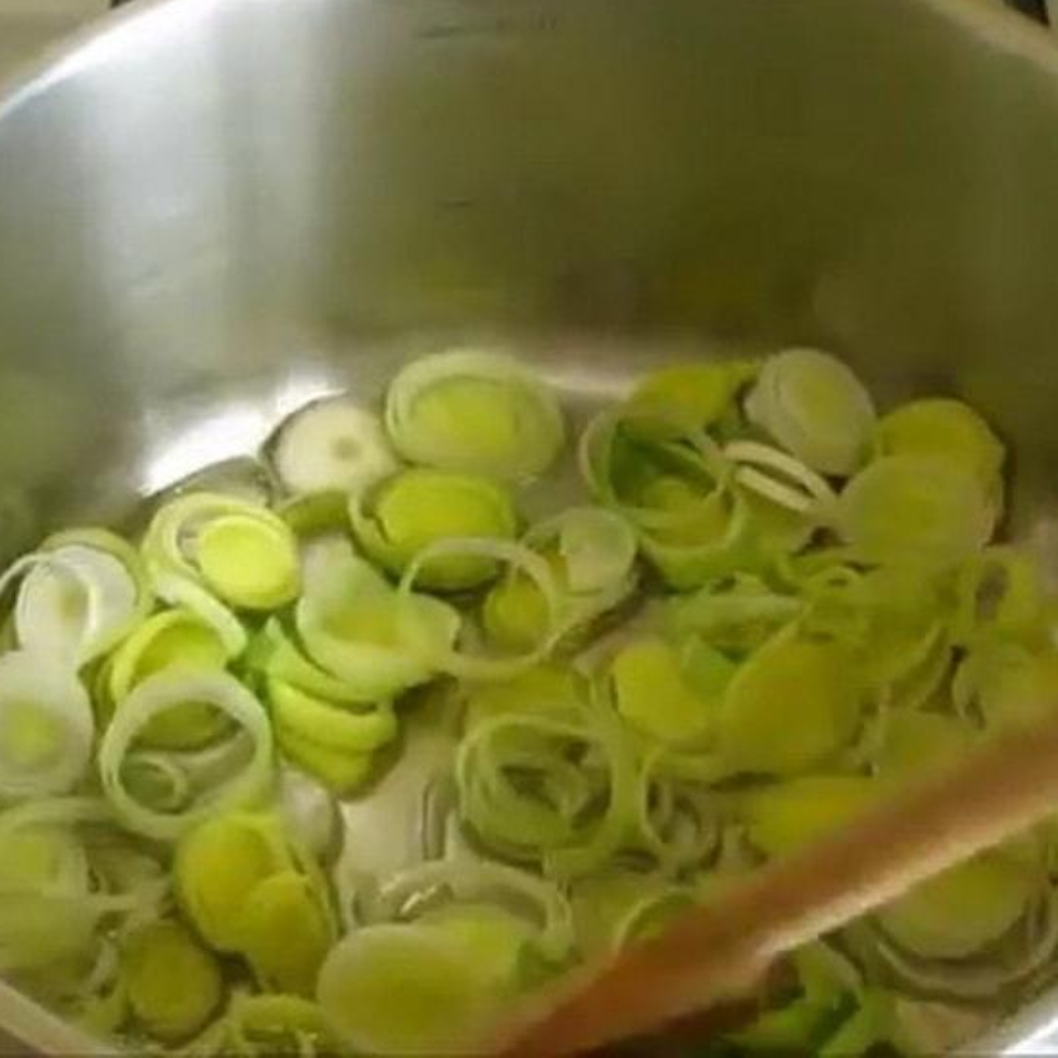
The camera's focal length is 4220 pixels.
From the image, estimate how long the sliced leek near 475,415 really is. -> 34 millimetres
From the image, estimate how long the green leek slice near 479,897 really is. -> 33 millimetres
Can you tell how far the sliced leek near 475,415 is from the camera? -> 792 millimetres
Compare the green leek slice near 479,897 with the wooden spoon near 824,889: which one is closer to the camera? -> the wooden spoon
